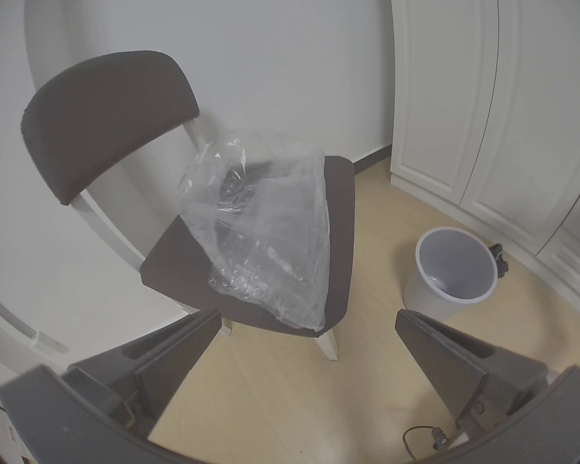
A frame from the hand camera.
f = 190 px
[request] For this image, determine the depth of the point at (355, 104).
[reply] approximately 0.805 metres
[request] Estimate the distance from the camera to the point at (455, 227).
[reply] approximately 0.690 metres
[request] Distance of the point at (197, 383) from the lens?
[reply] approximately 0.530 metres
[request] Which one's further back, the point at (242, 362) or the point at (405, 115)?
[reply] the point at (405, 115)
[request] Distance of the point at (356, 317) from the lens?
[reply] approximately 0.587 metres
